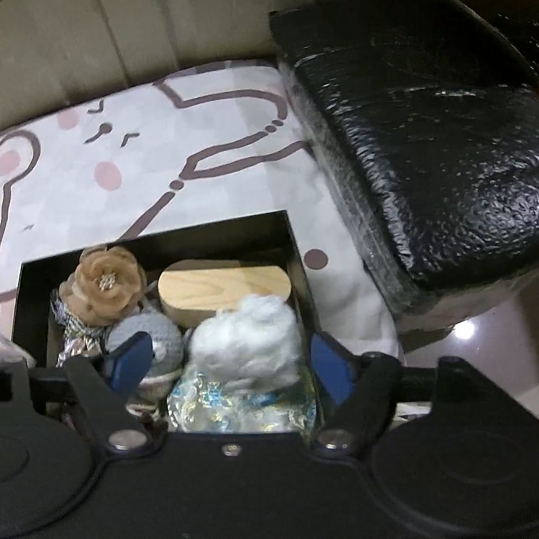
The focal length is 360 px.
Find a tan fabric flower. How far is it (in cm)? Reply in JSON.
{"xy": [106, 284], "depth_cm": 22.4}
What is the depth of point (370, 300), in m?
0.261
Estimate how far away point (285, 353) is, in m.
0.194
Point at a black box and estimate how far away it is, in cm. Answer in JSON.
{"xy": [158, 237], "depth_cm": 24.0}
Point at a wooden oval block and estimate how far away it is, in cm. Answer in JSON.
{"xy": [225, 296], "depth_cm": 24.0}
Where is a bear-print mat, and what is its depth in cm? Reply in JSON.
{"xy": [132, 158], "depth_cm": 36.2}
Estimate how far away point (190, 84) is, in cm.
39.7
